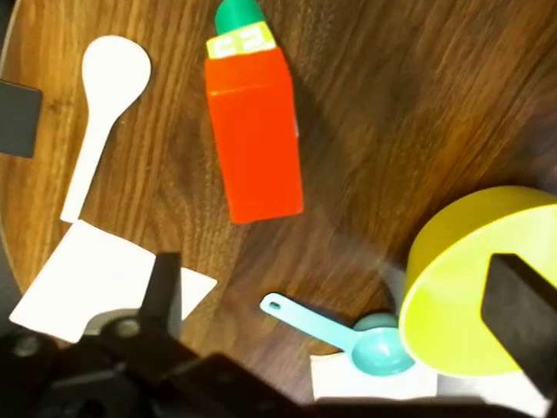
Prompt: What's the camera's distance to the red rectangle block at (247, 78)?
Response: Depth: 0.201 meters.

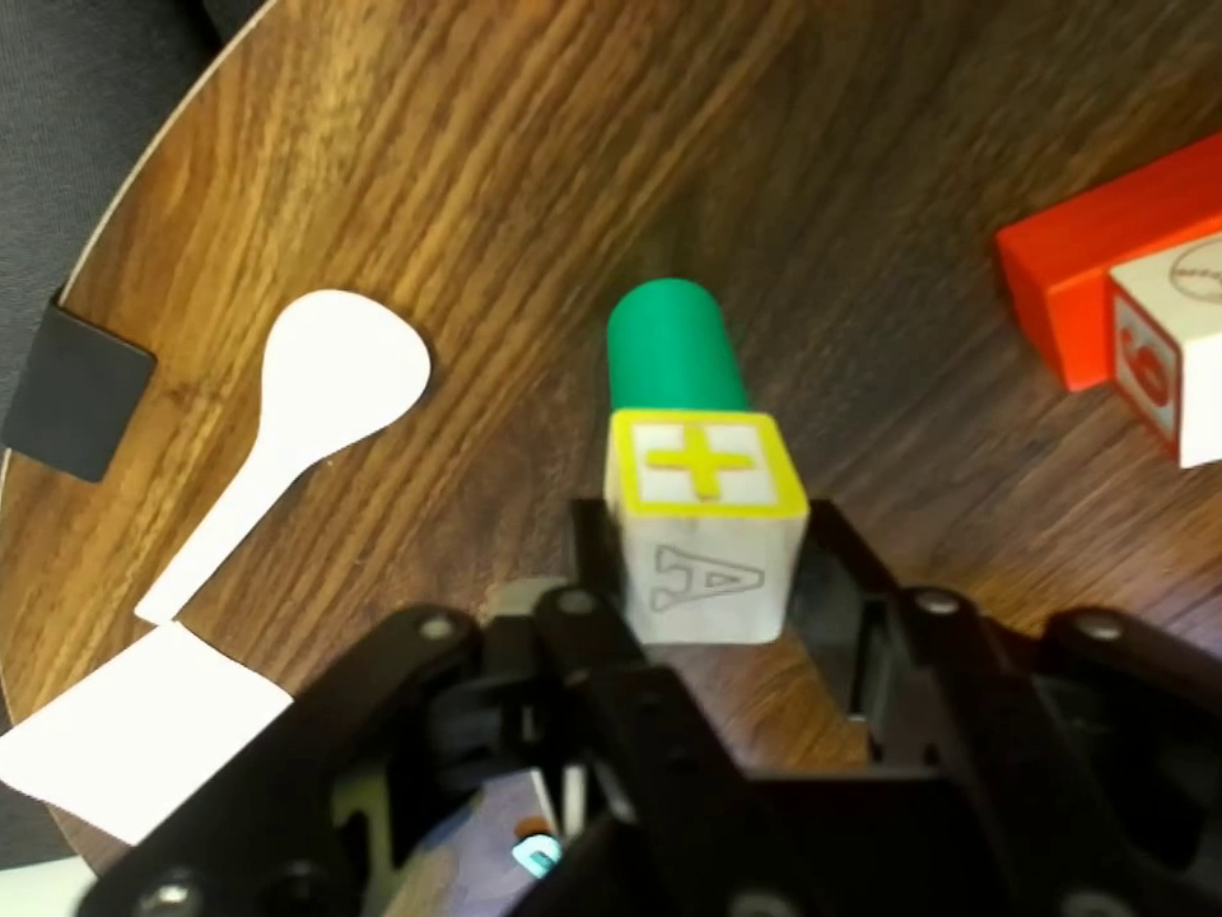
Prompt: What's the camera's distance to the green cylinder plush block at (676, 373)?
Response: Depth: 0.189 meters.

